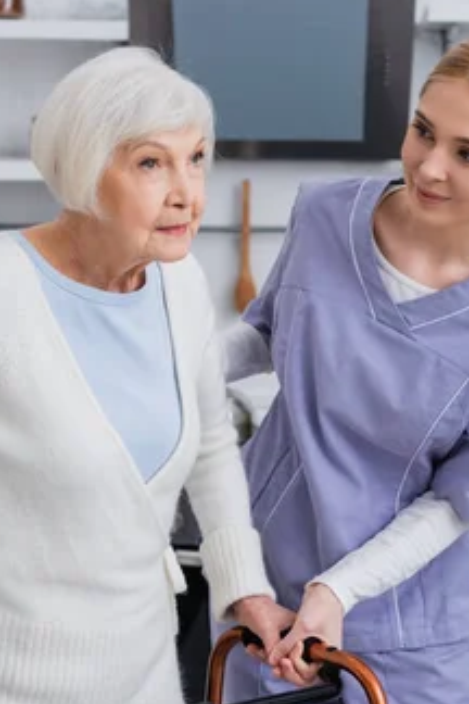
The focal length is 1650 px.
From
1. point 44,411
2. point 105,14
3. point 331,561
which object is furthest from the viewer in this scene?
point 105,14

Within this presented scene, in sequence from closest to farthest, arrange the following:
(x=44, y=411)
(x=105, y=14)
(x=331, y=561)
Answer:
(x=44, y=411), (x=331, y=561), (x=105, y=14)

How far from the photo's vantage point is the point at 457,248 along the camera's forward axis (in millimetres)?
2031

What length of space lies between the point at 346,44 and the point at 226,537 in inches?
70.2

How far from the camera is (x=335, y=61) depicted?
3454 mm

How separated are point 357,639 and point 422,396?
309 millimetres

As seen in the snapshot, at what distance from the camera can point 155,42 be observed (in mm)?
3575

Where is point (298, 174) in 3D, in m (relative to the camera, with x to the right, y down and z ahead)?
(0.15, -0.40, 3.77)

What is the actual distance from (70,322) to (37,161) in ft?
0.57

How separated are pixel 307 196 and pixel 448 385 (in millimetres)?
320

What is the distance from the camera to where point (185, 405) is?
1.79 m

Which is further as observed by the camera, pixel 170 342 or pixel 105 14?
pixel 105 14

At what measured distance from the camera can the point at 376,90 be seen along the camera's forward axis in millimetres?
3591

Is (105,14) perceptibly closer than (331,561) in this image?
No

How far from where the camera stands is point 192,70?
3.48 metres

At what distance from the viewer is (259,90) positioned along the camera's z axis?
11.4 ft

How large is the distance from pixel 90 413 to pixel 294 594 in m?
0.51

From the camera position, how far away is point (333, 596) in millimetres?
1863

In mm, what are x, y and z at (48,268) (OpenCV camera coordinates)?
(-192, -86, 1706)

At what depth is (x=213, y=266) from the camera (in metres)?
3.81

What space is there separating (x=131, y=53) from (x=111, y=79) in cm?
6

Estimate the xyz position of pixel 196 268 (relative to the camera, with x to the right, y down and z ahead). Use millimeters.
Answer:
(-44, -96, 1908)
